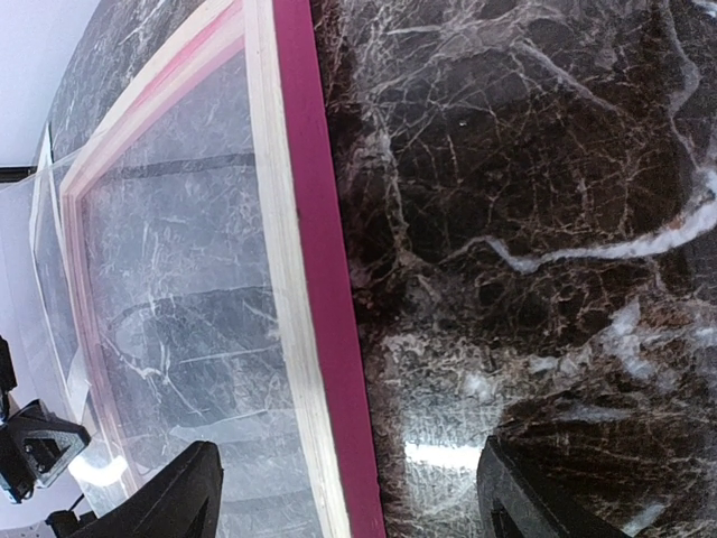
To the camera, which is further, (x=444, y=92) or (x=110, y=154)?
(x=110, y=154)

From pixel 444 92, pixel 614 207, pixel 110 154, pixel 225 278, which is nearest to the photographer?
pixel 614 207

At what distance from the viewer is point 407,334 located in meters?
0.111

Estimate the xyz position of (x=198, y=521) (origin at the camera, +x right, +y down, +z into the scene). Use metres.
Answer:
(-0.039, 0.066, 0.080)

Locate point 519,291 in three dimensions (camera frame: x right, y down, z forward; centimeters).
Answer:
(4.3, 0.6, 8.9)

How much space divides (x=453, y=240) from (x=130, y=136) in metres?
0.212

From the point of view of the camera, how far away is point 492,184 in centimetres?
9.0

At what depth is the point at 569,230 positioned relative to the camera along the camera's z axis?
0.080 metres

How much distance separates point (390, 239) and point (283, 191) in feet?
0.110

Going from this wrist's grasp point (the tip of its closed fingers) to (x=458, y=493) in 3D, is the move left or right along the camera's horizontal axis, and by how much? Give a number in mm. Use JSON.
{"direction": "right", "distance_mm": 35}

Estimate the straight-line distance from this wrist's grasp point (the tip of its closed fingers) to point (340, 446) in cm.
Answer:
1.6

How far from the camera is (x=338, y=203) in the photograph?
12.0 cm

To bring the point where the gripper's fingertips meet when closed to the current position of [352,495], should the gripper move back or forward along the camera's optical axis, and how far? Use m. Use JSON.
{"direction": "forward", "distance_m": 0.018}

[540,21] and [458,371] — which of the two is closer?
[540,21]

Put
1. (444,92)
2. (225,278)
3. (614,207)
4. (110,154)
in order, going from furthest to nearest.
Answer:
(110,154) > (225,278) > (444,92) > (614,207)

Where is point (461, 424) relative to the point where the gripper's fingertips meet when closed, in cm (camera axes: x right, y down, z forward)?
(3.3, -0.7, 0.9)

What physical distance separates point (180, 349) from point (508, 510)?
0.184m

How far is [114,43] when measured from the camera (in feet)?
0.785

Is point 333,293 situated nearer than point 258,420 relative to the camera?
Yes

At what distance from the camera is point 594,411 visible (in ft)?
0.259

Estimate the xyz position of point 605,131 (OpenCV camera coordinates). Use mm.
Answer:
(59, -32, 71)

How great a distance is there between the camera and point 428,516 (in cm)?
11.3

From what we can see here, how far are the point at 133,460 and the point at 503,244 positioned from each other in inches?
15.37

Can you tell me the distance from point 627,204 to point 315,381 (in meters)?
0.095

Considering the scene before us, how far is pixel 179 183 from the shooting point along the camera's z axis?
180 millimetres

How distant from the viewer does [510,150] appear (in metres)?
0.086

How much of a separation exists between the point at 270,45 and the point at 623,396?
139 millimetres
